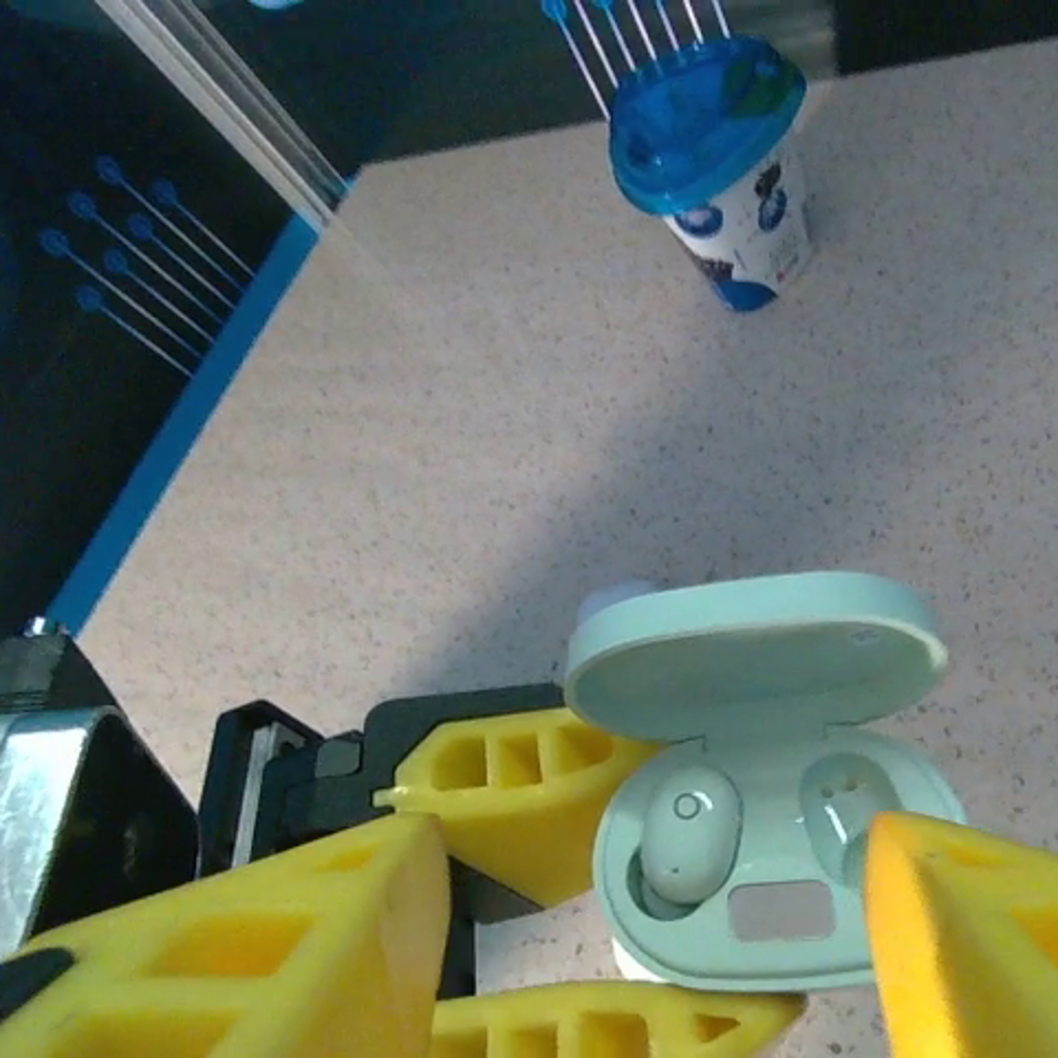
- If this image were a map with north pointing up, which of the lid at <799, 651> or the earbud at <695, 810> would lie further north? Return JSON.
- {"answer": "the lid"}
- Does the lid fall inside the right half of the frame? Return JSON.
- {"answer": "yes"}
